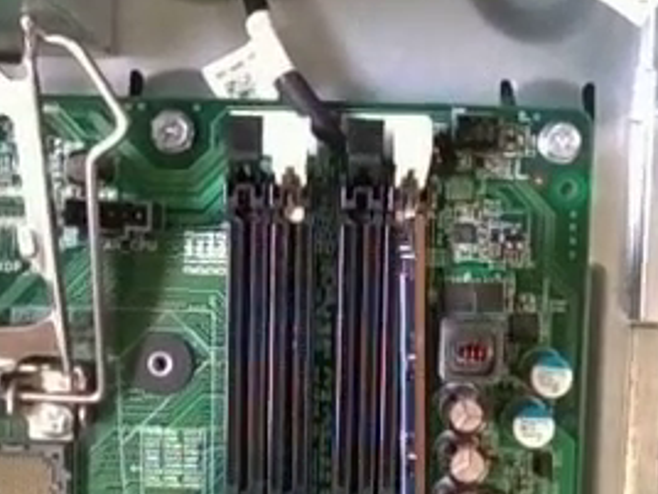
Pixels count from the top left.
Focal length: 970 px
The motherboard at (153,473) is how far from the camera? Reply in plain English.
The depth of the motherboard at (153,473) is 183 mm.
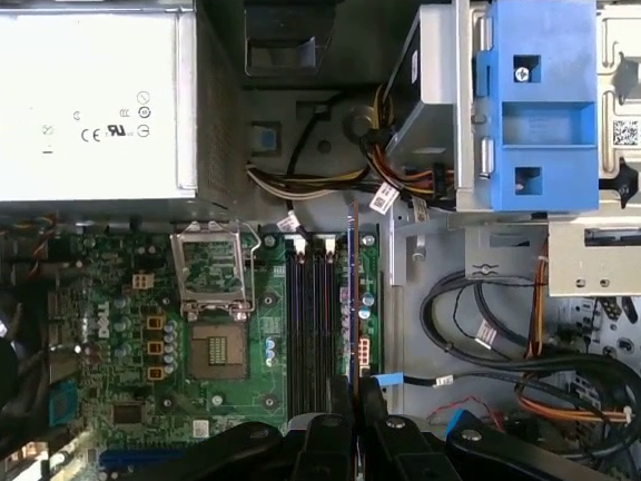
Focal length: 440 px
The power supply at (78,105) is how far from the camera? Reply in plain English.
The depth of the power supply at (78,105) is 180 mm.
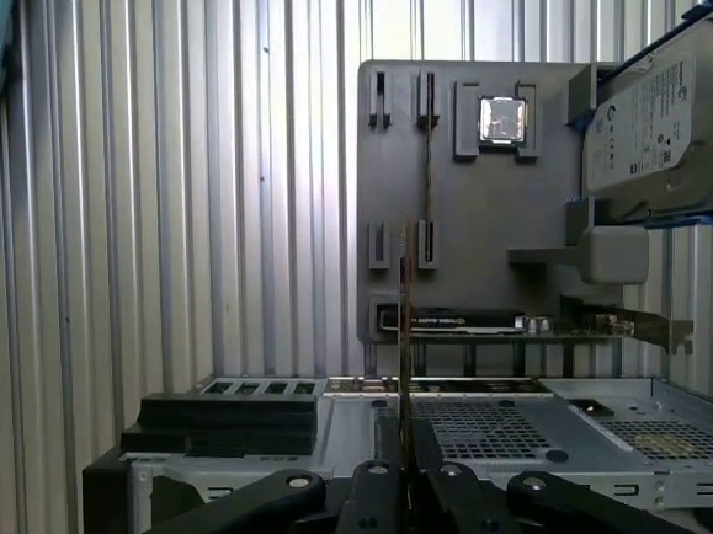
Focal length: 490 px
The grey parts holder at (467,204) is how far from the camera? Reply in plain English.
The depth of the grey parts holder at (467,204) is 369 mm.
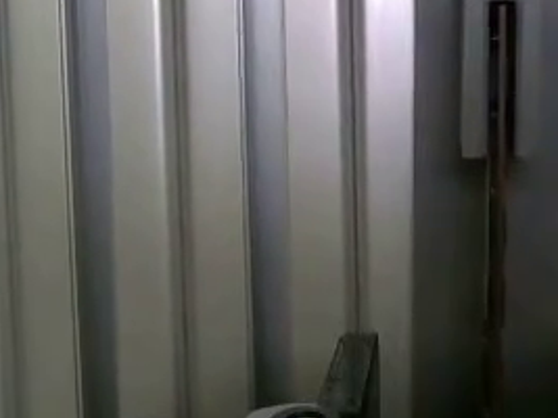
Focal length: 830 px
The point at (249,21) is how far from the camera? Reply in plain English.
The depth of the point at (249,21) is 182 mm.
